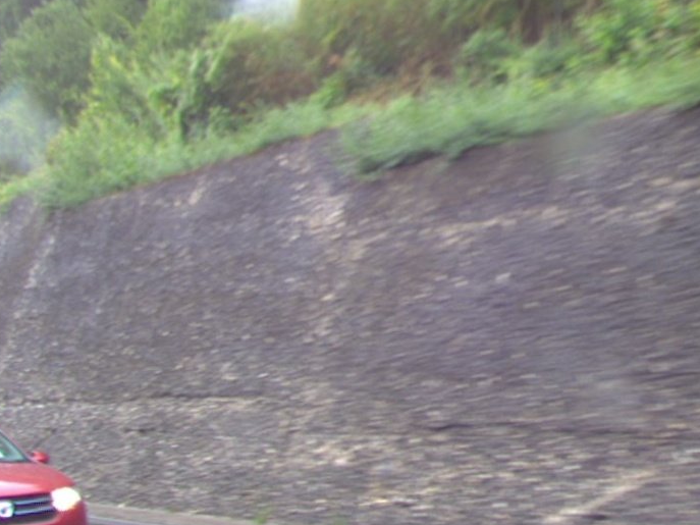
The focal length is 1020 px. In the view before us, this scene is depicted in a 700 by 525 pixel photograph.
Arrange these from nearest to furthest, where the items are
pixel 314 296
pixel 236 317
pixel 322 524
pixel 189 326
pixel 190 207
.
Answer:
pixel 322 524
pixel 314 296
pixel 236 317
pixel 189 326
pixel 190 207

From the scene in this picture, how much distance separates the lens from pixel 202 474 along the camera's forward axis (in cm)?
1327

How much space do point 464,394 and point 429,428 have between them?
59 centimetres

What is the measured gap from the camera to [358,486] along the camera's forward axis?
36.0 feet

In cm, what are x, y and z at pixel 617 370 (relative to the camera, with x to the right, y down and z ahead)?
(238, 91, 879)

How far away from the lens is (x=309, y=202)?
45.1ft

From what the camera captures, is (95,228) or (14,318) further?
(14,318)

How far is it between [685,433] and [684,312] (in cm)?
103

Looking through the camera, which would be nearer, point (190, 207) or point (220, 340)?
point (220, 340)

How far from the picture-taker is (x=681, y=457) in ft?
25.9

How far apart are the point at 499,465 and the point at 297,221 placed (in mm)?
5352

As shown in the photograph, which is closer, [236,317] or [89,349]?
[236,317]

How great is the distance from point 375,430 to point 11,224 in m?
13.4

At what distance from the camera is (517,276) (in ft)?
33.4

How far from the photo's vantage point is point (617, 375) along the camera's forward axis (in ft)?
28.7

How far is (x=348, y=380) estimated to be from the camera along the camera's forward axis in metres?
11.7

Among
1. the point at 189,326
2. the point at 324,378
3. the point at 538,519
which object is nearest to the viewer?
the point at 538,519

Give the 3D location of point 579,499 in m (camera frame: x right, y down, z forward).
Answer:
(2.00, 2.00, 8.58)

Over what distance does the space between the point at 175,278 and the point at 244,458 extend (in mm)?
3884

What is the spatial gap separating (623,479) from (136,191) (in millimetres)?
11750

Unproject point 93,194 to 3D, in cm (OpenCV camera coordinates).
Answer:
(-468, -116, 2020)

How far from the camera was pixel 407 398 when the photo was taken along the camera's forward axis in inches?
426

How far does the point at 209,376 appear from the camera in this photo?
14.2 m
